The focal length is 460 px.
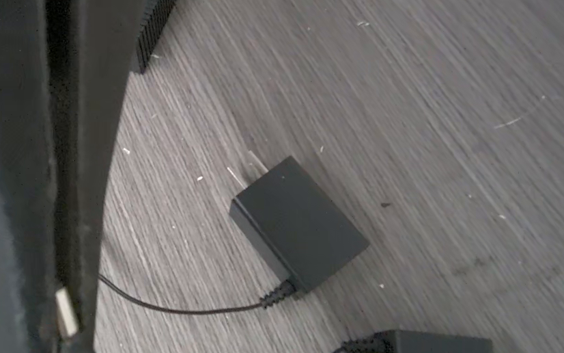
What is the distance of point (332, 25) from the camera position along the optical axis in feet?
0.950

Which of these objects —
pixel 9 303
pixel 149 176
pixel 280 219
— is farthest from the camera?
pixel 149 176

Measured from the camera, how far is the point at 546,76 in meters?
0.294

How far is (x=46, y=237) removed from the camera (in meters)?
0.069

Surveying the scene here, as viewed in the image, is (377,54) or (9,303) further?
(377,54)

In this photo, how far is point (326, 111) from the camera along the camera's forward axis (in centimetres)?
27.0

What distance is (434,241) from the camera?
0.255 meters

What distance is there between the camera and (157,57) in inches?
10.52

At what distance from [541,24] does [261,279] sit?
195 mm

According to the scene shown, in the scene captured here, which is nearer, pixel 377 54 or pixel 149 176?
pixel 149 176

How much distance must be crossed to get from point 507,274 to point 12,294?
0.762 feet

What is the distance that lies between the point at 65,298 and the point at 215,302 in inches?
5.91

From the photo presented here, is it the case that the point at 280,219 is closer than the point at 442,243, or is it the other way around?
the point at 280,219

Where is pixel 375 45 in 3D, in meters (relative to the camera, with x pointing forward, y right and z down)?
(0.288, 0.046, -0.068)

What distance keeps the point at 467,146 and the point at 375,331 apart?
99 mm

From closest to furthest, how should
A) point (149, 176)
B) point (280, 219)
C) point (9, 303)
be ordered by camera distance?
1. point (9, 303)
2. point (280, 219)
3. point (149, 176)

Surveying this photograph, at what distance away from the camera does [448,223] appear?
25.9 cm

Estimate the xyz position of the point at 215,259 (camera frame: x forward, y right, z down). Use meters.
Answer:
(0.234, -0.033, 0.039)

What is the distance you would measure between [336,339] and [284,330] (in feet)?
0.074

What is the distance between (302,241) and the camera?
217 millimetres

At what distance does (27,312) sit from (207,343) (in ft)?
0.522

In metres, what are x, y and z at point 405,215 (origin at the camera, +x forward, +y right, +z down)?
(0.257, 0.053, 0.017)

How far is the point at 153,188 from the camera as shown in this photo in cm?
24.0
